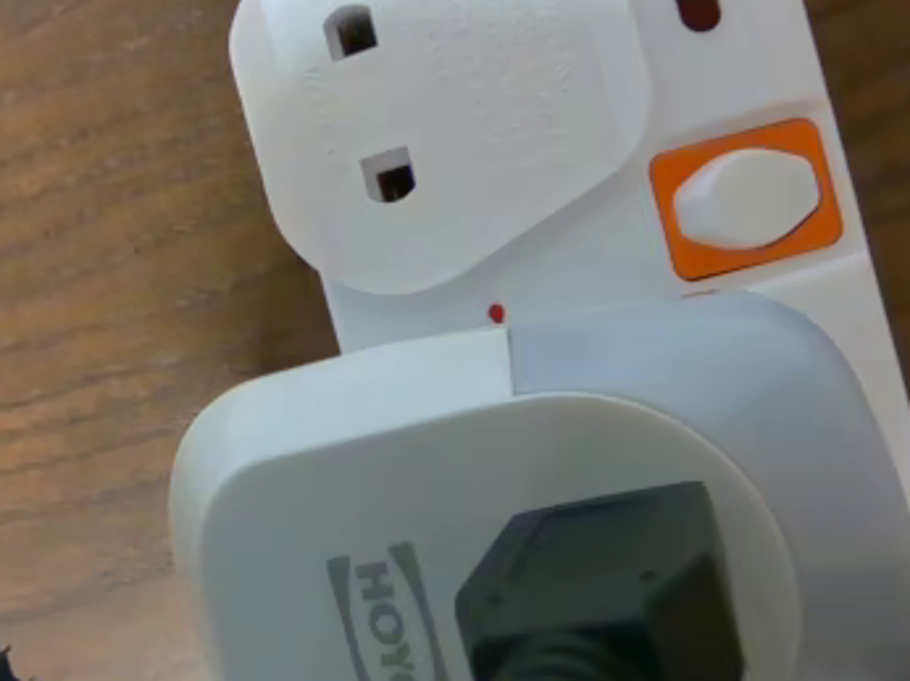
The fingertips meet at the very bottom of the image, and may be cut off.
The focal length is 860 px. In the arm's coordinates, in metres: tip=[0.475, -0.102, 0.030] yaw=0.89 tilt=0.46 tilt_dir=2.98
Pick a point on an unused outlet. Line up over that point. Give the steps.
Unused outlet: at (440, 88)
Spot straight below the gripper: (376, 658)
Offset right in the image ≈ 0.004 m
Offset up in the image ≈ 0.066 m
Image right, in the arm's axes = (cos(yaw), sin(yaw)) = (cos(0.89), sin(0.89)) = (0.629, 0.777)
Image up, in the arm's axes = (-sin(yaw), cos(yaw)) = (-0.777, 0.629)
Move = offset right × image right + offset up × image up = 0.004 × (0.629, 0.777) + 0.066 × (-0.777, 0.629) = (-0.049, 0.045) m
New position = tip + move = (0.475, -0.102) + (-0.049, 0.045) = (0.426, -0.057) m
Length of the move = √((-0.049)² + 0.045²) = 0.067 m
Lined up before the move (within 0.02 m)? 0.067 ≥ 0.02, so no
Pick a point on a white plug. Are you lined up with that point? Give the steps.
White plug: at (440, 482)
Spot straight below the gripper: (376, 658)
Offset right in the image ≈ 0.010 m
Offset up in the image ≈ 0.023 m
Image right, in the arm's axes = (cos(yaw), sin(yaw)) = (cos(0.89), sin(0.89)) = (0.629, 0.777)
Image up, in the arm's axes = (-sin(yaw), cos(yaw)) = (-0.777, 0.629)
Move = offset right × image right + offset up × image up = 0.010 × (0.629, 0.777) + 0.023 × (-0.777, 0.629) = (-0.012, 0.022) m
New position = tip + move = (0.475, -0.102) + (-0.012, 0.022) = (0.463, -0.080) m
Length of the move = √((-0.012)² + 0.022²) = 0.025 m
Lined up (within 0.02 m)? 0.025 ≥ 0.02, so no
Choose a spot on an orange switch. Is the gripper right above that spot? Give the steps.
Orange switch: at (748, 201)
Spot straight below the gripper: (376, 658)
Offset right in the image ≈ 0.040 m
Offset up in the image ≈ 0.052 m
Image right, in the arm's axes = (cos(yaw), sin(yaw)) = (cos(0.89), sin(0.89)) = (0.629, 0.777)
Image up, in the arm's axes = (-sin(yaw), cos(yaw)) = (-0.777, 0.629)
Move = offset right × image right + offset up × image up = 0.040 × (0.629, 0.777) + 0.052 × (-0.777, 0.629) = (-0.015, 0.064) m
New position = tip + move = (0.475, -0.102) + (-0.015, 0.064) = (0.460, -0.038) m
Length of the move = √((-0.015)² + 0.064²) = 0.066 m
Lined up (within 0.02 m)? 0.066 ≥ 0.02, so no
